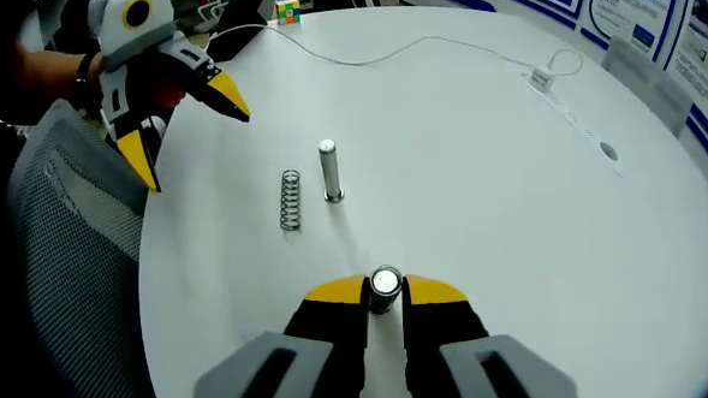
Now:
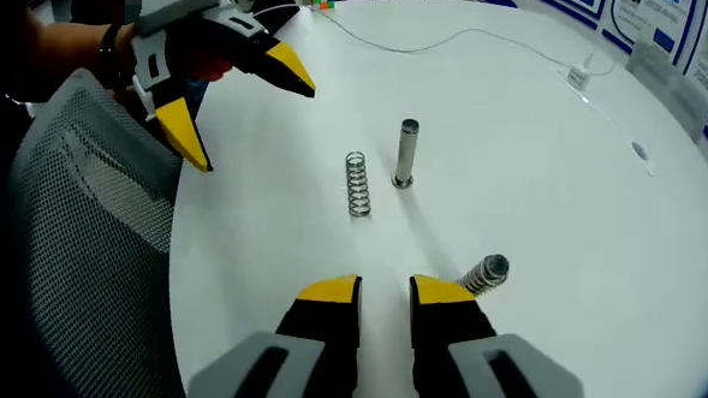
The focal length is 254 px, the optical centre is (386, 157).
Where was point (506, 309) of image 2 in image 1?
hidden
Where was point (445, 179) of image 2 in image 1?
[377, 193]
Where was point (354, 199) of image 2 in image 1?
[285, 213]
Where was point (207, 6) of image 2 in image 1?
[162, 40]
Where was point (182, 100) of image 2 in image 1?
[136, 132]
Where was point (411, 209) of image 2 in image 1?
[341, 223]
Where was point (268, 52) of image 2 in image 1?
[209, 82]
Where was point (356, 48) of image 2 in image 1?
[312, 64]
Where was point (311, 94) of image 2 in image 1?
[247, 119]
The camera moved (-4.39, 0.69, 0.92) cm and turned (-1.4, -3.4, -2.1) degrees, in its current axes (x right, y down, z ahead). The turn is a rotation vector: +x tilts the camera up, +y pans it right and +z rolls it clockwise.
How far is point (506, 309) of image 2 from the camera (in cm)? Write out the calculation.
Same point in image 1: hidden, so can't triangulate
Depth by eye ≈ 13.1 cm
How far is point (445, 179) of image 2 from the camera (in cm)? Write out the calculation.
Same point in image 1: (377, 193)
Lens distortion: small
Without the rotation = (377, 193) rotated by (1.4, 3.4, 2.1) degrees = (391, 187)
Disparity in x = 391 - 445 = -54 px
Pixels from centre = 391 - 386 = 5 px
Depth = (focal length · move right - pixels from centre · move ahead) / disparity = (254 · (-4.39) - 5 · 0.92) / (-54) = (-1115.06 - 4.6) / (-54) = -1119.66 / (-54) = 20.7 cm
